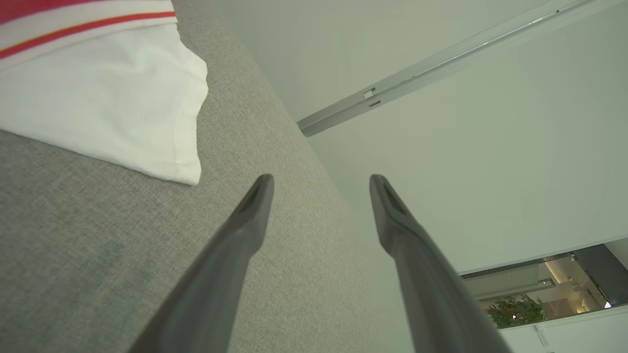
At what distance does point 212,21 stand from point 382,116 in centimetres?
56.5

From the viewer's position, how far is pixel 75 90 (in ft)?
0.433

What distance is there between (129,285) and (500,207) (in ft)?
3.705

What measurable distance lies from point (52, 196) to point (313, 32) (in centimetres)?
63.8

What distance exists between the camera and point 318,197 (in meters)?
0.380

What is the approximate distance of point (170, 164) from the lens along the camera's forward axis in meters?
0.167

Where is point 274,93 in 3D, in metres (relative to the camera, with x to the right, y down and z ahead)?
(-0.065, -0.125, 0.398)

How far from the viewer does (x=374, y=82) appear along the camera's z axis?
678 mm

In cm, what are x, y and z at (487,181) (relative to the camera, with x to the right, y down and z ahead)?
(62.0, 4.5, 84.3)

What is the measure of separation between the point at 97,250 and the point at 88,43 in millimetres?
120

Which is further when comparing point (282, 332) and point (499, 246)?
point (499, 246)

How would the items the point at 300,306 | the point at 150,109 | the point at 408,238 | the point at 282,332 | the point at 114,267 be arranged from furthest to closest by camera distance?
the point at 300,306, the point at 282,332, the point at 150,109, the point at 114,267, the point at 408,238

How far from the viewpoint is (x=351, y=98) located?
71.6 cm

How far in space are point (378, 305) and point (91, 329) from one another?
0.452 meters

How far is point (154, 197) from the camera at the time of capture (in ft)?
0.512

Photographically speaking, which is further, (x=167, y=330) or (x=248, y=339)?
(x=248, y=339)

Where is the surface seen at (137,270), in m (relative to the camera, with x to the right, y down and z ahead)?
(-0.102, 0.059, 0.135)

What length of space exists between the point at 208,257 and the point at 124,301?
0.351 feet

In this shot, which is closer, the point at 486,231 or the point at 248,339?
the point at 248,339

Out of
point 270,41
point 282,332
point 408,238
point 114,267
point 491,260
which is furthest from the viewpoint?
point 491,260

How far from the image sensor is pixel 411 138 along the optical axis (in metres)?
0.779

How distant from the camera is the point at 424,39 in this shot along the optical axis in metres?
0.603

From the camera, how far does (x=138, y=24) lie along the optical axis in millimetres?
156
